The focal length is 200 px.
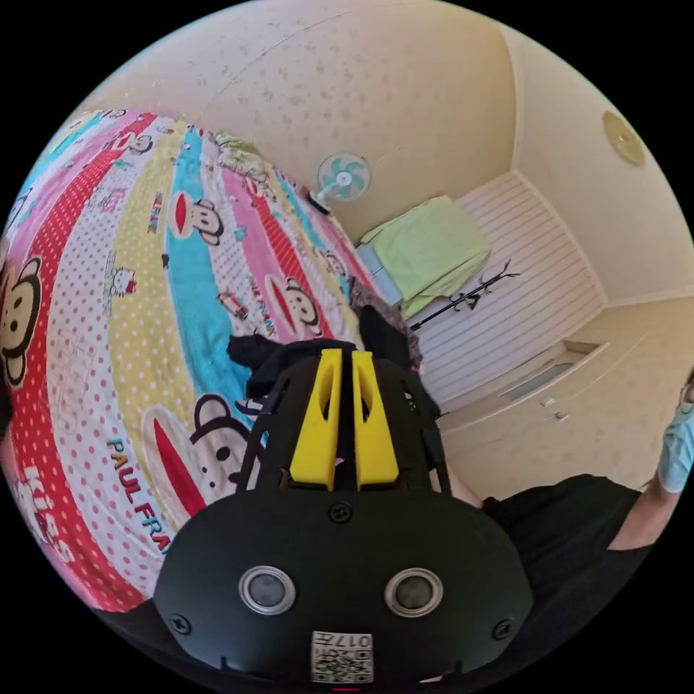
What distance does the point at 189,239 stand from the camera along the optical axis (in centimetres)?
31.1

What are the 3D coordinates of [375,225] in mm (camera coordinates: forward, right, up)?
(2022, 282, 1450)

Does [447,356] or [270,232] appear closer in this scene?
[270,232]

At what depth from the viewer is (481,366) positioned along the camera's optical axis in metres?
2.190

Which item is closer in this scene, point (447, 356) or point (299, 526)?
point (299, 526)

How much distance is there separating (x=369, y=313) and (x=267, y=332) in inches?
18.80

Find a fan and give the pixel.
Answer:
(344, 176)

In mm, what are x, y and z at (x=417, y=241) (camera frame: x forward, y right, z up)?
(1909, 710, 1191)

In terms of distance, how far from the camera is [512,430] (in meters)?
1.025

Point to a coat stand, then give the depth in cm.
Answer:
[469,296], 198.7 cm

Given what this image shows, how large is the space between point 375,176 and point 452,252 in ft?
3.525

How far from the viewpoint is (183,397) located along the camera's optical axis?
0.685 feet

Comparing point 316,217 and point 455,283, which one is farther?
point 455,283

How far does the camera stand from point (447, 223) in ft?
5.899

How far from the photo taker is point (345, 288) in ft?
2.800

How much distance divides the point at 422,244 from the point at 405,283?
1.552 feet

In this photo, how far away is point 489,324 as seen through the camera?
205.0cm

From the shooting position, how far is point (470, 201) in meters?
1.869

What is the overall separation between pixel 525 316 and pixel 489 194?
1.608 meters
